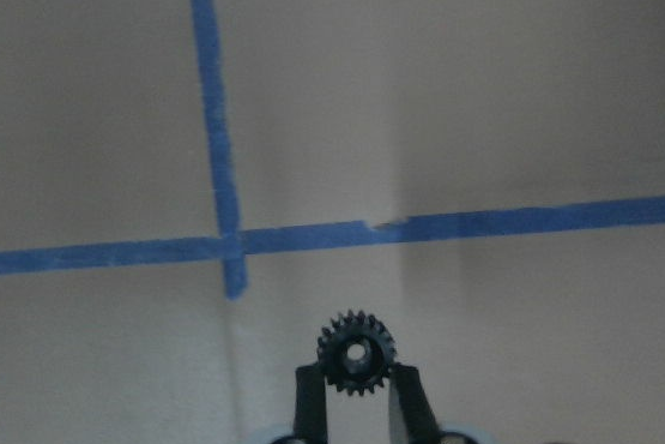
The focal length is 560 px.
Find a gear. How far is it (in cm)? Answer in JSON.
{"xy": [356, 349], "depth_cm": 17.7}
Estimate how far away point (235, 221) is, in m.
0.225
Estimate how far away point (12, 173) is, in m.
0.237
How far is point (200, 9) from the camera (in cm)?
22.0
